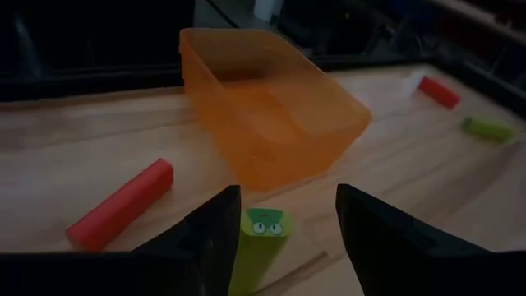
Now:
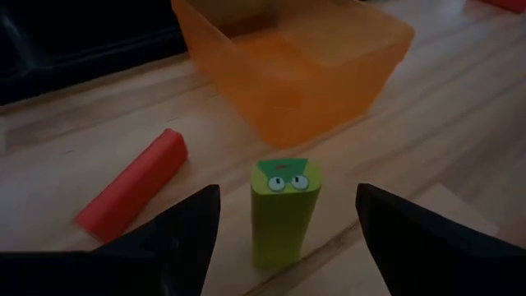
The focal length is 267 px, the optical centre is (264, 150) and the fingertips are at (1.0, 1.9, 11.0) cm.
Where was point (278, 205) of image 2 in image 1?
[257, 244]
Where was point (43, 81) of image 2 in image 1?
[41, 89]
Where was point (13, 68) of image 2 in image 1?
[14, 71]
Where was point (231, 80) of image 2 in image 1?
[221, 125]
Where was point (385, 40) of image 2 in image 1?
[350, 118]
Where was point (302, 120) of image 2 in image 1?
[275, 171]
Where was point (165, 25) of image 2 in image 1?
[166, 58]
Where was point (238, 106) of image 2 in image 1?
[222, 147]
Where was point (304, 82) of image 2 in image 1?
[284, 145]
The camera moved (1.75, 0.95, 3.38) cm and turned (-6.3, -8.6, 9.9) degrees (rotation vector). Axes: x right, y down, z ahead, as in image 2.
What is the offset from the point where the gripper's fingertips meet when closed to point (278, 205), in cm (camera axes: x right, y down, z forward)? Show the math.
Same point in image 1: (257, 244)
Lens distortion: small
With the camera's turn undone = (257, 244) rotated by (6.3, 8.6, -9.9) degrees = (310, 209)
Parallax in x = 310 - 278 = 32 px
Pixels from centre = 310 - 264 = 46 px
Depth = (focal length × move right - pixels from centre × move ahead) / parallax = (267 × 1.75 - 46 × 3.38) / 32 = (467.25 - 155.48) / 32 = 311.77 / 32 = 9.7 cm
Right of the camera = (x - centre x) × depth / focal length = (278 - 264) × 9.7 / 267 = 0.5 cm
Down from the camera = (y - centre y) × depth / focal length = (205 - 150) × 9.7 / 267 = 2.0 cm
Offset = (right, down, depth) - fingertips = (0.5, 2.0, 9.7) - (1.0, 1.9, 11.0) = (-0.5, 0.1, -1.3) cm
If I closed now, would that point be between the fingertips? yes
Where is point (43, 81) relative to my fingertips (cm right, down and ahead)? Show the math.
Same point in image 1: (41, 89)
Lens distortion: small
With the camera's turn undone = (41, 89) rotated by (6.3, 8.6, -9.9) degrees = (89, 99)
Parallax in x = 89 - 43 = 46 px
Pixels from centre = 89 - 264 = -175 px
Depth = (focal length × move right - pixels from centre × move ahead) / parallax = (267 × 1.75 - (-175) × 3.38) / 46 = (467.25 - (-591.5)) / 46 = 1058.75 / 46 = 23.0 cm
Right of the camera ≈ -19.4 cm
Down from the camera ≈ -6.0 cm
Offset = (right, down, depth) - fingertips = (-19.4, -6.0, 23.0) - (1.0, 1.9, 11.0) = (-20.4, -7.9, 12.0) cm
If I closed now, would that point be between the fingertips? no
